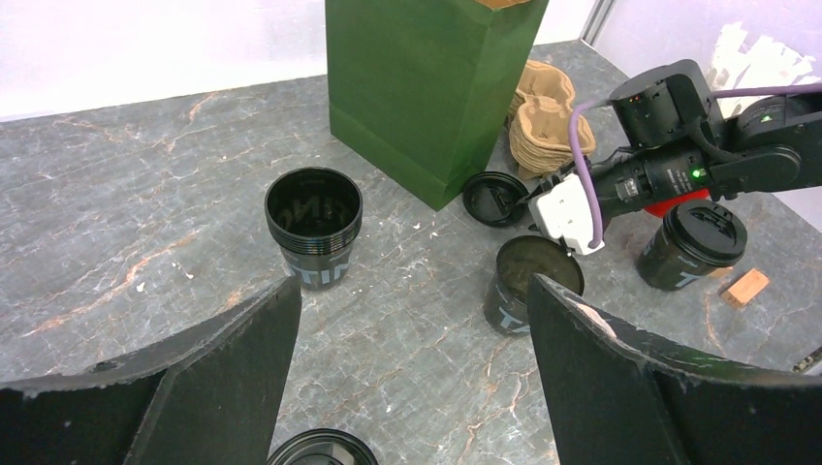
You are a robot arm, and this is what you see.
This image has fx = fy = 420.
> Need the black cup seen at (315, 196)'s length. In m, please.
0.127 m
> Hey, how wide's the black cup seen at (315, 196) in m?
0.080 m
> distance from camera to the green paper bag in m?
0.413 m
